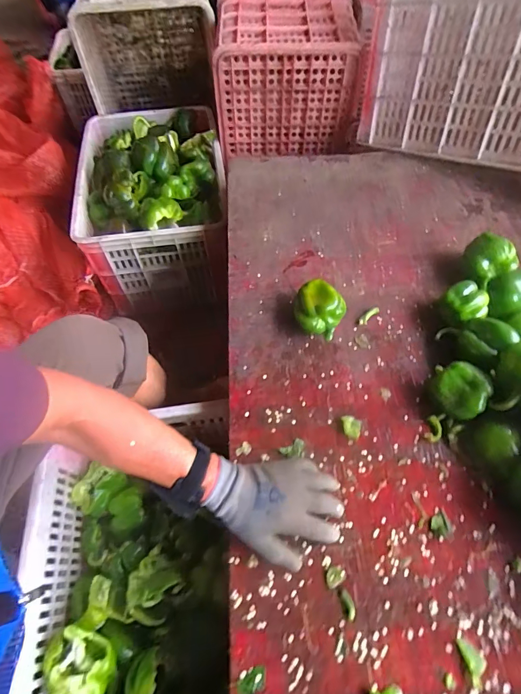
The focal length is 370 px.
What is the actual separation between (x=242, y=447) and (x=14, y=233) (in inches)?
38.04

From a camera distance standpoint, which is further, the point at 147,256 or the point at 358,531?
the point at 147,256

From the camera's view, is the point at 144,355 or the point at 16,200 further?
the point at 16,200

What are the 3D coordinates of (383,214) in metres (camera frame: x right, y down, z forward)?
(0.251, -0.270, 0.754)

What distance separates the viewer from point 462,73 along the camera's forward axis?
2.339 ft

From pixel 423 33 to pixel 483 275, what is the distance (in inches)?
20.03

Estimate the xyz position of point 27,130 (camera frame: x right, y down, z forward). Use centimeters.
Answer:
(-77.4, -71.7, 122.6)

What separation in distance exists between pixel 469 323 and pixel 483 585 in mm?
346

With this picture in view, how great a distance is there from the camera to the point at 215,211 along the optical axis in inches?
38.46

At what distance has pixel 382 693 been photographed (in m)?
0.382

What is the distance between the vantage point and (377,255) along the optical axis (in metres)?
0.697

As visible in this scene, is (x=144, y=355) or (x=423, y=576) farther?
(x=144, y=355)

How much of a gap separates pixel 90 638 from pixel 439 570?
45.7 cm

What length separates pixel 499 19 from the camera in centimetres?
64.6

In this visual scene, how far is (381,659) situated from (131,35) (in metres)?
1.801

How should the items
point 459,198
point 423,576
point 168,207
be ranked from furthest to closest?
point 168,207
point 459,198
point 423,576

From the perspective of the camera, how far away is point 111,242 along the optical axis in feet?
2.772

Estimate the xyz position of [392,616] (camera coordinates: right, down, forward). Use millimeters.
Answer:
(150, 305, 419)

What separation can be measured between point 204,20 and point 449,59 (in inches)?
34.36

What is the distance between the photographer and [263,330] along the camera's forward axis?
0.628 meters

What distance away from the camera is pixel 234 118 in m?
0.972

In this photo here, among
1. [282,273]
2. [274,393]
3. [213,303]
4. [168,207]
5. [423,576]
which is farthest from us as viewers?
[213,303]

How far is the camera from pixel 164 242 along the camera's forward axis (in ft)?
2.851
